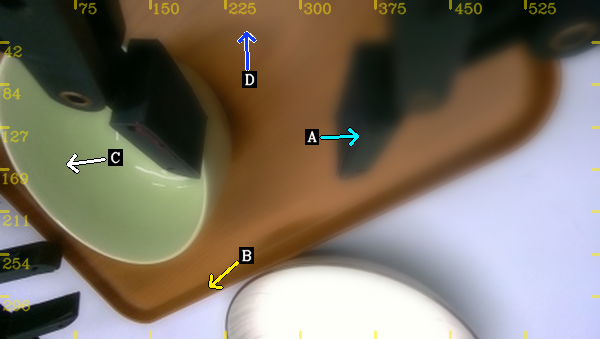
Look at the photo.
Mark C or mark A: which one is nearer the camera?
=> Mark A is in front.
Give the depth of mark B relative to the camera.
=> I'd say 30.6cm.
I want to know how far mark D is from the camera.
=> I'd estimate 21.0cm.
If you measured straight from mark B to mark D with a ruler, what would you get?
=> They're about 23.7cm apart.
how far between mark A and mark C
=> Best guess: 24.2cm.
